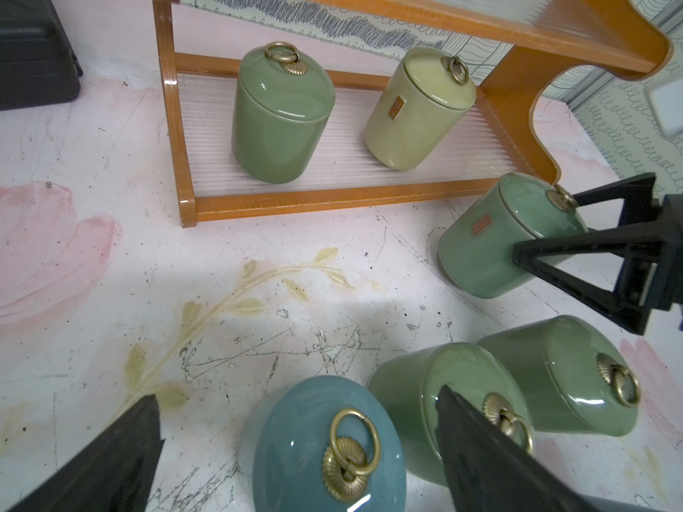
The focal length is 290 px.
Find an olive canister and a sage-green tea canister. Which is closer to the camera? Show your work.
Olive canister: at (430, 93), depth ≈ 25.5 cm
Sage-green tea canister: at (284, 97), depth ≈ 20.0 cm
Compare the depths: 20.0 < 25.5
Closer: sage-green tea canister
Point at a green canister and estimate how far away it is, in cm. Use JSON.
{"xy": [575, 377], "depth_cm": 19.0}
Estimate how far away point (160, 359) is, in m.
0.196
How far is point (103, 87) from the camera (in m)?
0.278
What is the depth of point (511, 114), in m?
0.432
